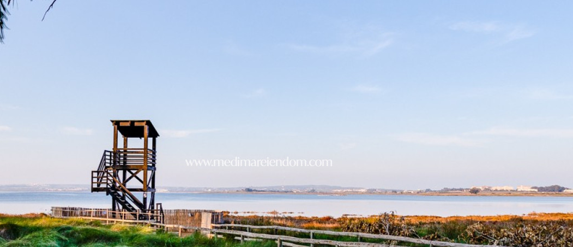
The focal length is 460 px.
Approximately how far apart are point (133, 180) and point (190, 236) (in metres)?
13.2

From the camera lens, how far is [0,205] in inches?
2746

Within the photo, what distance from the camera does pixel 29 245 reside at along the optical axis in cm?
834

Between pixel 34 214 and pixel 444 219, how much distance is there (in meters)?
27.7

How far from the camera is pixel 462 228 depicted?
52.2 feet

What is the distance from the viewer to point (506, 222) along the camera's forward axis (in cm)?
2449

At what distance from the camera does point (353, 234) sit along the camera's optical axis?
419 inches

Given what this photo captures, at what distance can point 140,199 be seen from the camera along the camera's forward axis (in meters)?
26.8

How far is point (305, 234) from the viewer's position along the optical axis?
47.9ft

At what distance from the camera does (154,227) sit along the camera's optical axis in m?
21.4

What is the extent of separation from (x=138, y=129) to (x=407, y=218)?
1847 cm

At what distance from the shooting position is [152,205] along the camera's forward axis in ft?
91.1

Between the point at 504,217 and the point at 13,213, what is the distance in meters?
44.0

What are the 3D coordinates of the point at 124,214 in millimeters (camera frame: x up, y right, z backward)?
(-5086, -9042, -24911)

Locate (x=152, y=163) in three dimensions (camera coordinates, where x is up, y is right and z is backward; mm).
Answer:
(-2376, -7866, -26555)

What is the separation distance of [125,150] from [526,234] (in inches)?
801

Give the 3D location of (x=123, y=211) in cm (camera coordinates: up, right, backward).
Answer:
(-492, -904, -2483)
